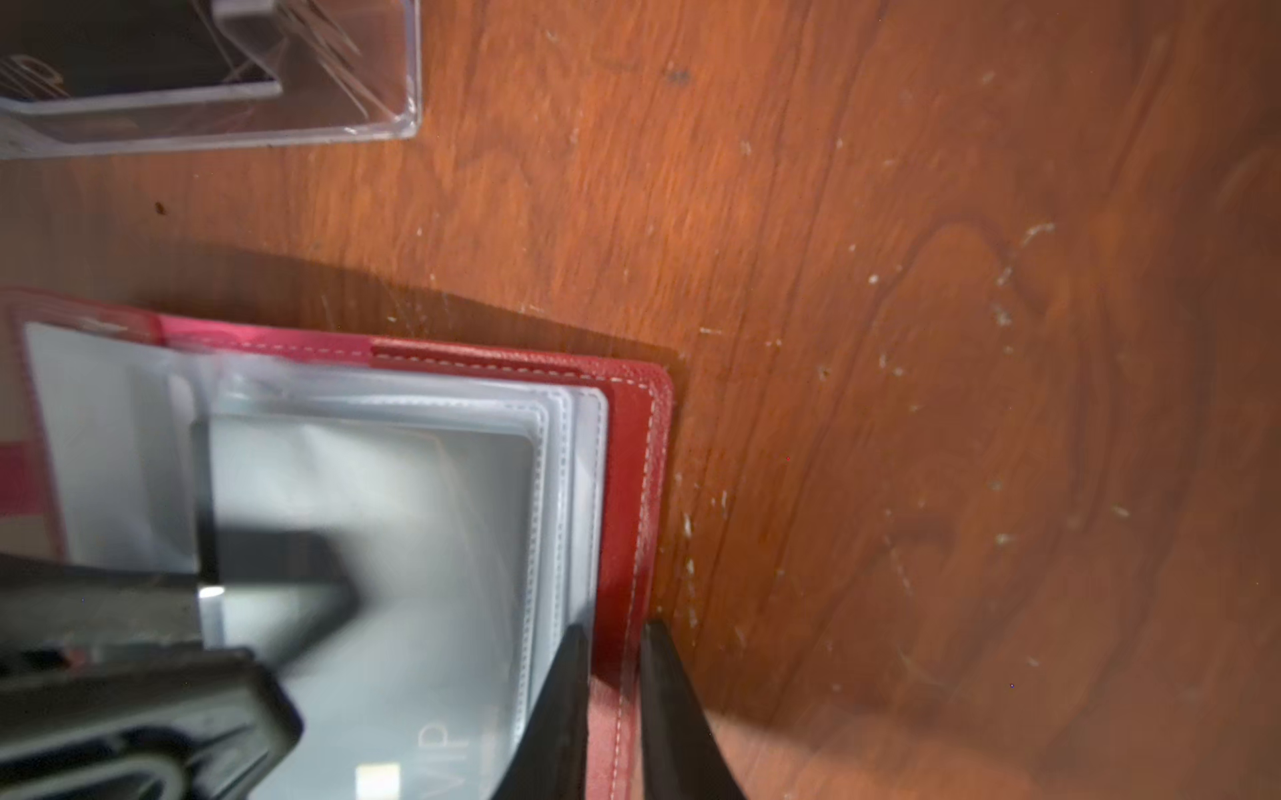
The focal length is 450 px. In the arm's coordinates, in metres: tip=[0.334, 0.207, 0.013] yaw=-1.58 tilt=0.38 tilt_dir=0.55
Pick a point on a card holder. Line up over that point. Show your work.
Card holder: at (635, 443)
Going straight down, the gripper lands at: (610, 643)
Gap right in the image ≈ 0.005 m
Gap up in the image ≈ 0.041 m
Image right, in the arm's axes = (cos(yaw), sin(yaw)) = (cos(-1.58), sin(-1.58)) = (-0.009, -1.000)
Image up, in the arm's axes = (-sin(yaw), cos(yaw)) = (1.000, -0.009)
Move = gap right × image right + gap up × image up = 0.005 × (-0.009, -1.000) + 0.041 × (1.000, -0.009) = (0.041, -0.005) m
Goal = tip + move = (0.334, 0.207) + (0.041, -0.005) = (0.375, 0.202) m
Distance to move = √(0.041² + (-0.005)²) = 0.041 m
Lined up before moving (within 0.02 m)? 0.041 ≥ 0.02, so no
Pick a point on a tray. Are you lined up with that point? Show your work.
Tray: at (407, 83)
Going straight down, the gripper lands at: (610, 643)
Gap right in the image ≈ -0.041 m
Gap up in the image ≈ 0.108 m
Image right, in the arm's axes = (cos(yaw), sin(yaw)) = (cos(-1.58), sin(-1.58)) = (-0.009, -1.000)
Image up, in the arm's axes = (-sin(yaw), cos(yaw)) = (1.000, -0.009)
Move = gap right × image right + gap up × image up = -0.041 × (-0.009, -1.000) + 0.108 × (1.000, -0.009) = (0.108, 0.040) m
Goal = tip + move = (0.334, 0.207) + (0.108, 0.040) = (0.442, 0.247) m
Distance to move = √(0.108² + 0.040²) = 0.115 m
Lined up (within 0.02 m)? 0.115 ≥ 0.02, so no
